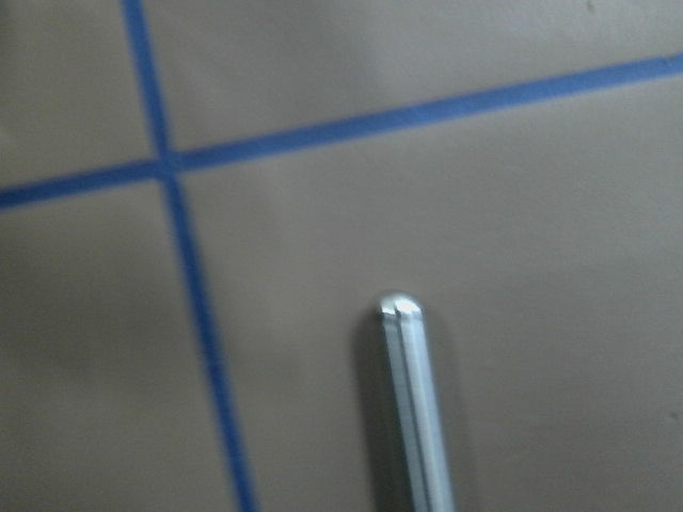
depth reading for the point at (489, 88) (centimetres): 22.8
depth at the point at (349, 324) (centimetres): 23.1
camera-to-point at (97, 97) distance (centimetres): 23.1
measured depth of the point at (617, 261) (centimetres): 22.8
